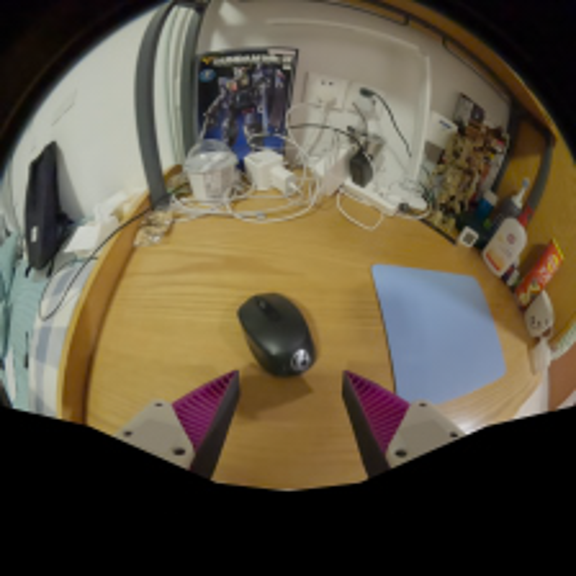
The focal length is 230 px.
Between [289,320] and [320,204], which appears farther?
[320,204]

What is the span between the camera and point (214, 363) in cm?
22.0

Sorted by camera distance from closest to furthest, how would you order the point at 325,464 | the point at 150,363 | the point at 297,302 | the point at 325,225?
the point at 325,464
the point at 150,363
the point at 297,302
the point at 325,225

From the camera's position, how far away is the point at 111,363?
19.7 centimetres

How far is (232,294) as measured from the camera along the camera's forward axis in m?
0.272

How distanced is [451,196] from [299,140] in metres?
0.386

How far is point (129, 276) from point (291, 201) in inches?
12.02

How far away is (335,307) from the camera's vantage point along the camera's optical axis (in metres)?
0.274

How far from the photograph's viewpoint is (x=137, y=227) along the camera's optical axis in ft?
1.002

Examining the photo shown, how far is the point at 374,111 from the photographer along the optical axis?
37.1 cm

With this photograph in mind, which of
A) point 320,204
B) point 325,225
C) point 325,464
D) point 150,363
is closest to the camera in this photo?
point 325,464

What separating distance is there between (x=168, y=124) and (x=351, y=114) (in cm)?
43.0

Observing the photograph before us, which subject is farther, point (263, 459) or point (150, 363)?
point (150, 363)

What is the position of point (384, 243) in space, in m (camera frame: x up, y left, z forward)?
(0.076, -0.164, 0.357)

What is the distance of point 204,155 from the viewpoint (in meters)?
0.309

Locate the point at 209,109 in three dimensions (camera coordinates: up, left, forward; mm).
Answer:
(351, 156, 315)

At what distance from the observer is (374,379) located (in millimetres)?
223

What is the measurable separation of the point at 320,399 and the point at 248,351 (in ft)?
0.301

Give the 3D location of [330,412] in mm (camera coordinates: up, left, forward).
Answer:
(-127, -42, 200)

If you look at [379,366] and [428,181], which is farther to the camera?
[428,181]

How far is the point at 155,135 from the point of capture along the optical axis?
0.794 ft

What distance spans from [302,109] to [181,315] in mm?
481

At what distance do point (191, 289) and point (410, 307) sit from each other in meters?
0.296
